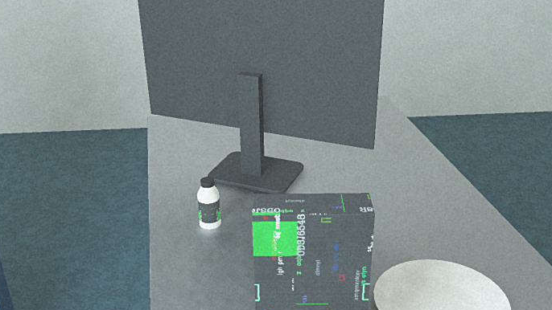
- the plate at (x=442, y=303) compared to the monitor at (x=263, y=62), nearer: the plate
- the surface at (x=476, y=242) camera range: 4 ft
- the surface at (x=113, y=264) or the bottle at (x=208, y=204) farther away: the surface at (x=113, y=264)
- depth order the box at (x=312, y=280) vs the surface at (x=378, y=211) - farther: the surface at (x=378, y=211)
- the monitor at (x=263, y=62)–the surface at (x=174, y=95) distance: 1 ft
- farther target (the surface at (x=174, y=95), the surface at (x=247, y=307)): the surface at (x=174, y=95)
- sensor-to-surface at (x=355, y=30) distance: 4 ft
- the surface at (x=255, y=94) camera depth: 5 ft
